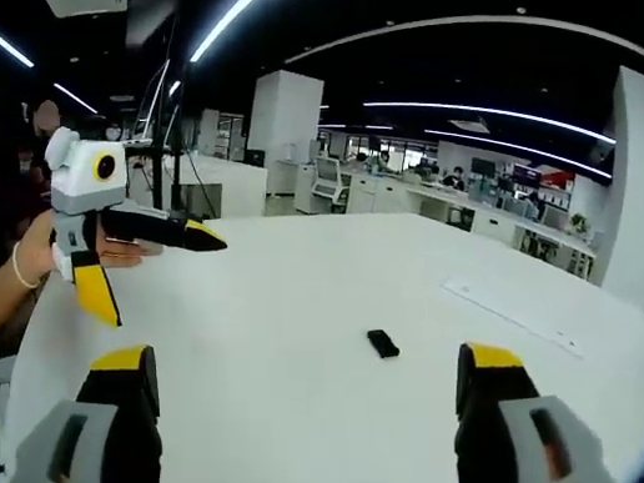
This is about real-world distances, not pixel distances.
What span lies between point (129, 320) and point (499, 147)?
6.397 metres

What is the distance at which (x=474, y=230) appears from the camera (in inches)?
80.64

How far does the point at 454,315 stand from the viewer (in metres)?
0.323

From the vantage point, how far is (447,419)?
160 millimetres

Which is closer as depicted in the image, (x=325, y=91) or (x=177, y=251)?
(x=177, y=251)

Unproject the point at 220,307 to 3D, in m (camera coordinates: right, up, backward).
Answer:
(-0.113, -0.075, -0.273)

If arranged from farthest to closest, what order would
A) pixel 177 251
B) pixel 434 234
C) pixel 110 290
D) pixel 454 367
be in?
pixel 434 234
pixel 177 251
pixel 454 367
pixel 110 290

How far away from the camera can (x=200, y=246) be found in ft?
0.818

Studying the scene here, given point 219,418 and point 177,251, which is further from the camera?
point 177,251

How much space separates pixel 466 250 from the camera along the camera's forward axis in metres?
0.642

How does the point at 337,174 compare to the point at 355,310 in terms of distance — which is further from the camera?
the point at 337,174

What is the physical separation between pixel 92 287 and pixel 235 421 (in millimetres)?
132

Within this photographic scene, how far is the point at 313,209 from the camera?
373.3 cm

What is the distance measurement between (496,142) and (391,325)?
6.128 meters

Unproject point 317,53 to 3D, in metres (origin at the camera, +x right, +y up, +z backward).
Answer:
(-0.034, 3.146, -3.589)

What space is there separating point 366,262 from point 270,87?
509.5 centimetres

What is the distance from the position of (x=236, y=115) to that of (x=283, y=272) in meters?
5.744

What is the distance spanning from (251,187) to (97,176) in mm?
1977

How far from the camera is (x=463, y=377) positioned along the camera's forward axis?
3.38 inches

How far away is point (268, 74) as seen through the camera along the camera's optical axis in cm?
443.2

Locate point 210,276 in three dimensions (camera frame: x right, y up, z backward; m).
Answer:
(-0.151, -0.048, -0.334)

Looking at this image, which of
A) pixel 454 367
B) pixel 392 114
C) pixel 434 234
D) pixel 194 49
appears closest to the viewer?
pixel 454 367

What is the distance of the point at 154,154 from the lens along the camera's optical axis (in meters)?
0.717
